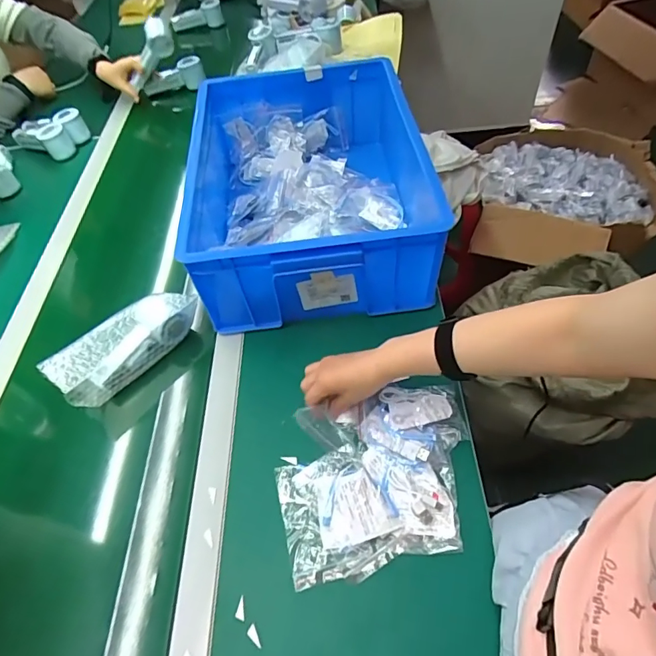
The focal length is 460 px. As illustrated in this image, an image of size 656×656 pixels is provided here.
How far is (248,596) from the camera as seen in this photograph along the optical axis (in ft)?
1.572

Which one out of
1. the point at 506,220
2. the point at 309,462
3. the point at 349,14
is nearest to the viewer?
the point at 309,462

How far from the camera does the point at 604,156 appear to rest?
1.414 metres

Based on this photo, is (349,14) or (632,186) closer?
(349,14)

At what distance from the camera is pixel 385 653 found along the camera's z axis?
43.6 centimetres

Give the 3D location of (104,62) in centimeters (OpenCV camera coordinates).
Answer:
(-52.1, -61.9, 107.4)

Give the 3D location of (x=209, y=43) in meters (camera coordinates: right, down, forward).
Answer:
(-0.372, -0.897, 1.450)

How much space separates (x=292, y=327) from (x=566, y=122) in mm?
2289

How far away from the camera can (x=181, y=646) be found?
0.462 metres

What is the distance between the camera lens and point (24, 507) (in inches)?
37.19

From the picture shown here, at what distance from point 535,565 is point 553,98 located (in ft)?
7.883

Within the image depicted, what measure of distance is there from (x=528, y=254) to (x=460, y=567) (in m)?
0.971

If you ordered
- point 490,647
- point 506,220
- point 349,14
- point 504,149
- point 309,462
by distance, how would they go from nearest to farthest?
point 490,647
point 309,462
point 349,14
point 506,220
point 504,149

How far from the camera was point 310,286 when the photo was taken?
633 millimetres

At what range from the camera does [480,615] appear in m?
0.444

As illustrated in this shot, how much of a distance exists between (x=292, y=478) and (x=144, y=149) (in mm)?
1048

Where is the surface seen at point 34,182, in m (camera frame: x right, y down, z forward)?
(-0.655, -0.325, 1.026)

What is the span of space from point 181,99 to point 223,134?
0.414m

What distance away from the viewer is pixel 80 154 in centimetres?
103.1

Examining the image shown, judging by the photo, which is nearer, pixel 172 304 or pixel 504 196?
pixel 172 304

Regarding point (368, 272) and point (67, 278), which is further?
point (67, 278)

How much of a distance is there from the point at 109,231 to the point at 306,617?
4.219 ft

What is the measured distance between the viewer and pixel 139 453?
0.886 metres
